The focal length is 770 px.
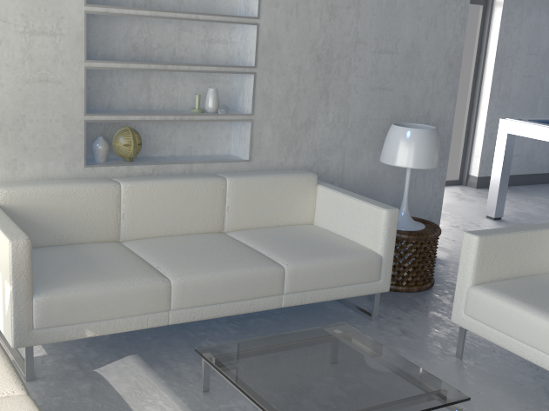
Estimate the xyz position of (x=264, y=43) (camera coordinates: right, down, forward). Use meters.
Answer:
(-0.05, -0.86, 4.17)

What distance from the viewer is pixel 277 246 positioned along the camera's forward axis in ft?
12.4

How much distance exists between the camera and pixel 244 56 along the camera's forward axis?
4.25 meters

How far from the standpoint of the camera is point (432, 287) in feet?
14.9

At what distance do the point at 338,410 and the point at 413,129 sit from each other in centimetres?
211

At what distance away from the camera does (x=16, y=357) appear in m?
3.20

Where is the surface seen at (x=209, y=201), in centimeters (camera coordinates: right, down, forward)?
(-33, -2, 393)

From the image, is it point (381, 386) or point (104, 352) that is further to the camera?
point (104, 352)

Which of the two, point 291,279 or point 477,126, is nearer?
point 291,279

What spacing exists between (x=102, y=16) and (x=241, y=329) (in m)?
1.70

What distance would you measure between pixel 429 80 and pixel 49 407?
308 centimetres

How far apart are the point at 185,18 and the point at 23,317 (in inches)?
68.4

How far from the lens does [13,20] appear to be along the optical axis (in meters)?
3.49

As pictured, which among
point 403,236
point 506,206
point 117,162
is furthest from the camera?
point 506,206

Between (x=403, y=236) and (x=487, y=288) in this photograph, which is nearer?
(x=487, y=288)

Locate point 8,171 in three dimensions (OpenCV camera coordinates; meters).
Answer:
(-1.24, -0.16, 3.62)

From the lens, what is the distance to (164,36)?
13.4ft

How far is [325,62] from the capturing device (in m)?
4.40

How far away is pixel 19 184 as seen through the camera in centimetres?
347

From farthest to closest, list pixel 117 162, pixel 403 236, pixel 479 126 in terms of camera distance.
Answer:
1. pixel 479 126
2. pixel 403 236
3. pixel 117 162

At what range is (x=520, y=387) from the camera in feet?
10.7

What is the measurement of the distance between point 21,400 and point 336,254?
191 cm

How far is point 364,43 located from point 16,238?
7.96ft
